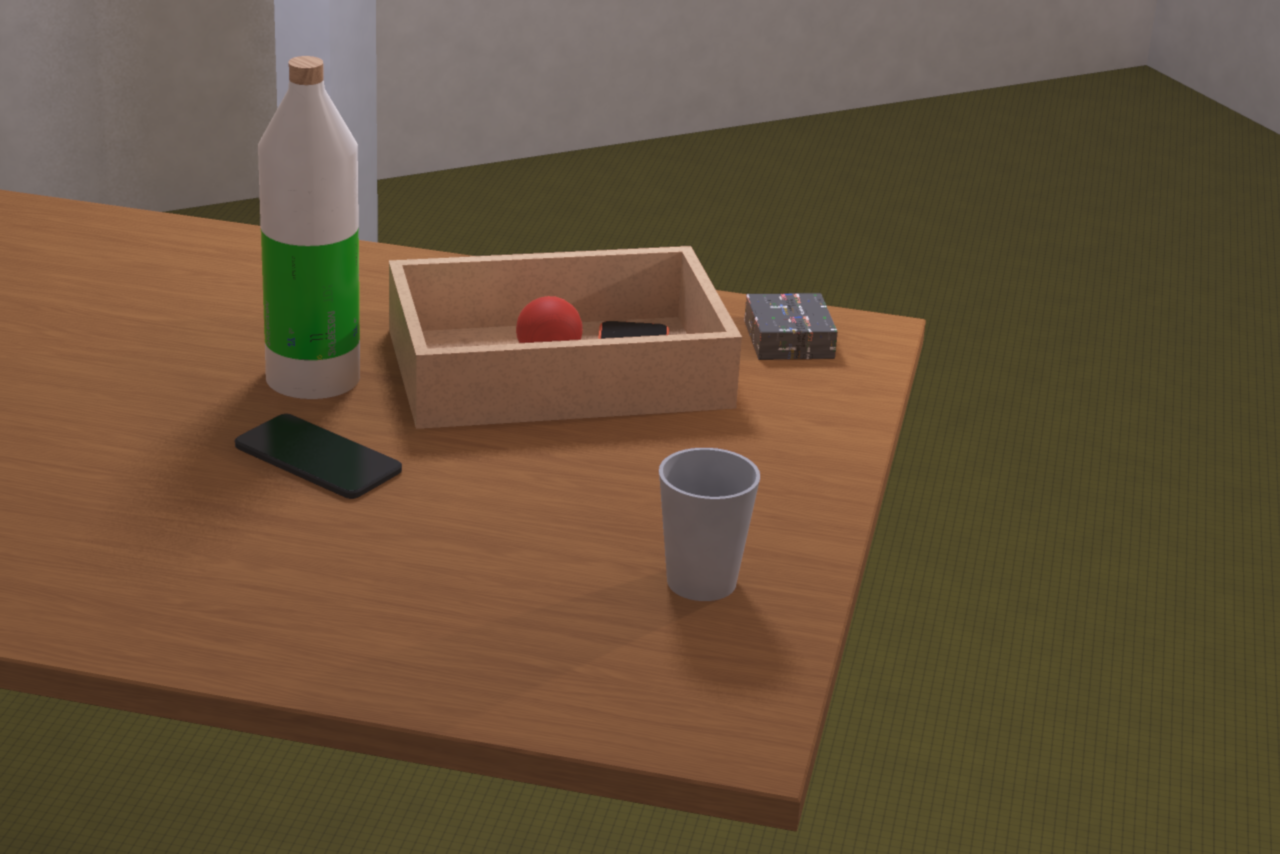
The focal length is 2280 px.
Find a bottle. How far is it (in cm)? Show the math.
Location: (309, 241)
Endpoints: (306, 56), (311, 398)
Apparent span = sqrt((311 - 306)**2 + (398 - 56)**2) = 342 px
Physical span ~ 31.8 cm
Depth = focal length * physical span / apparent span = 2280 * 31.8 / 342 = 212.0 cm
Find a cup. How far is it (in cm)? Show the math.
Location: (706, 519)
Endpoints: (709, 448), (709, 600)
Apparent span = 600 - 448 = 152 px
Physical span ~ 12.3 cm
Depth = focal length * physical span / apparent span = 2280 * 12.3 / 152 = 184.5 cm
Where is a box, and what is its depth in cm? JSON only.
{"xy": [790, 326], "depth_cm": 221.8}
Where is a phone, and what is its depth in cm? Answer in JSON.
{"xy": [318, 455], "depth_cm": 200.0}
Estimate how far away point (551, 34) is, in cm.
475.3
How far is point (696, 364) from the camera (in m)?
2.099
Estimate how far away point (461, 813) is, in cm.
293.2
